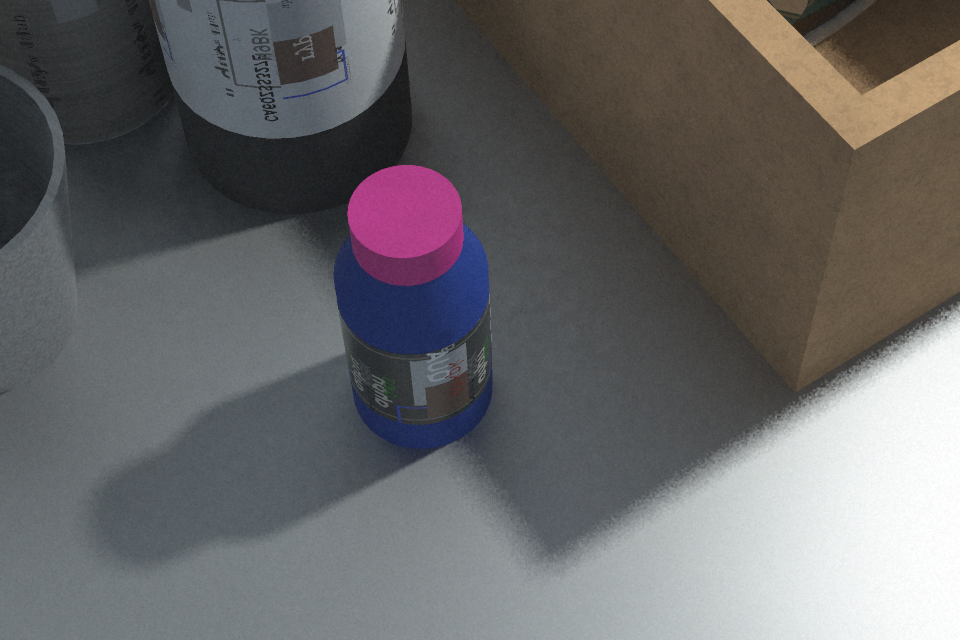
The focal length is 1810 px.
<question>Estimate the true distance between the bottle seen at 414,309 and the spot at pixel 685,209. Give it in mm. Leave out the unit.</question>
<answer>110</answer>
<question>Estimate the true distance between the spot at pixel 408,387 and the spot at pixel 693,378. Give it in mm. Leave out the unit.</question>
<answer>95</answer>
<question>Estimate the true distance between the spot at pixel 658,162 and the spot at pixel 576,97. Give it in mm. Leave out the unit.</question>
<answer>45</answer>
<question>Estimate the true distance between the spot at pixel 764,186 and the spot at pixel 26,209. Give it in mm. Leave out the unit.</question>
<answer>230</answer>
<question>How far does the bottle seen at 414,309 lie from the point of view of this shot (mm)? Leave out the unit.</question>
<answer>481</answer>
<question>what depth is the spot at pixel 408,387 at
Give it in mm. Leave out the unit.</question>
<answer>509</answer>
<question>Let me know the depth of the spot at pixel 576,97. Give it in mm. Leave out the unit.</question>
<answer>581</answer>
